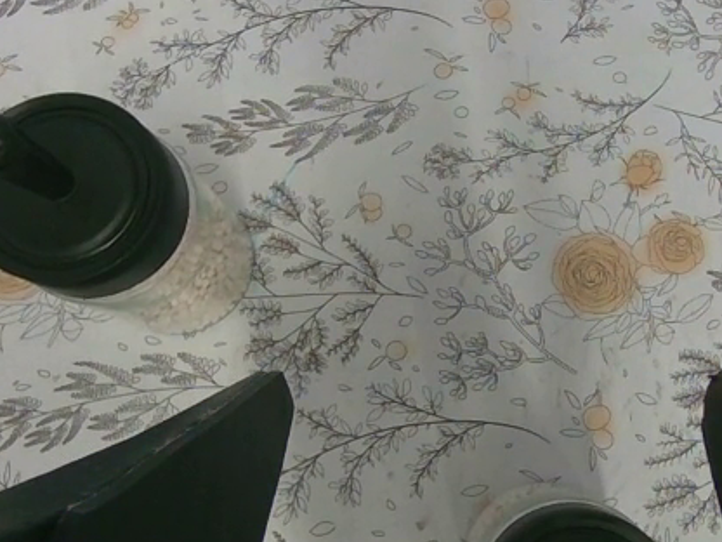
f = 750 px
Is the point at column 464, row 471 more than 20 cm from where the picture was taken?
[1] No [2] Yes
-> 2
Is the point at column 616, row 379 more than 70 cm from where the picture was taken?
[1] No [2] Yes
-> 1
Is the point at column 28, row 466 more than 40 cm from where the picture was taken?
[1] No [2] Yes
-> 1
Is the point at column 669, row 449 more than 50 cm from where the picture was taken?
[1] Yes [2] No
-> 2
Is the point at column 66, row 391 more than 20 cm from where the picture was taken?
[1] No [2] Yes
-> 2
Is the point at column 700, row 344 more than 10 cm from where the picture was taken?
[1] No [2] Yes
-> 2
